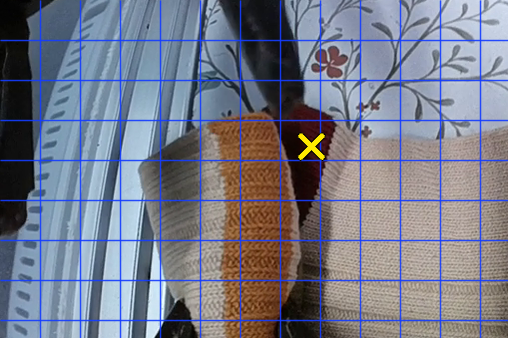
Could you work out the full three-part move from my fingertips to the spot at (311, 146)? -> right 2.5 centimetres, up 3.9 centimetres and forward 3.4 centimetres
